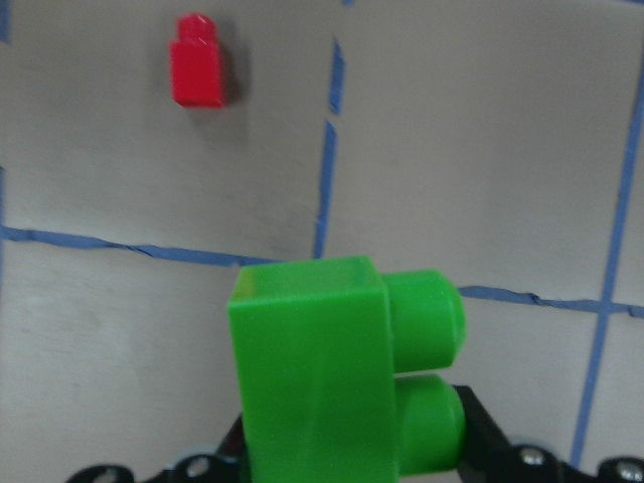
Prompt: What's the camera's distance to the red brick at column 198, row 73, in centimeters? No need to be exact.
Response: 31 centimeters

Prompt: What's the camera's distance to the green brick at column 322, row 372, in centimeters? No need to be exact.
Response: 12 centimeters

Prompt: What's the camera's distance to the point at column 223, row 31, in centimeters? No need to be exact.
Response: 34 centimeters

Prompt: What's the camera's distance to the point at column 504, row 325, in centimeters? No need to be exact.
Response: 38 centimeters

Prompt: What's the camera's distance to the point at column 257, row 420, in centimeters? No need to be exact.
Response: 12 centimeters

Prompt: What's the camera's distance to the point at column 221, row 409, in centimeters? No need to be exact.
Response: 37 centimeters

